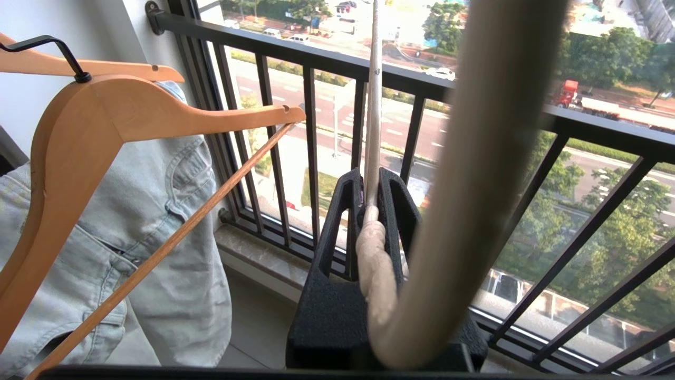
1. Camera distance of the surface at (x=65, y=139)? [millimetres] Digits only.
215
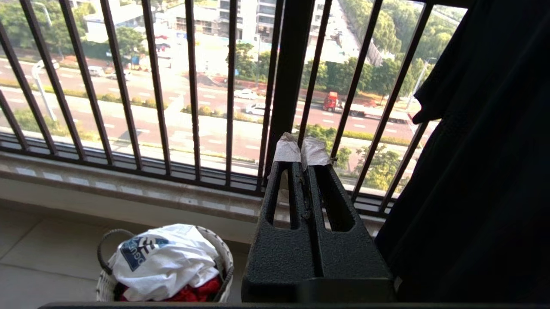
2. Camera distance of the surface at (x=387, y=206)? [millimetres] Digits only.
1188
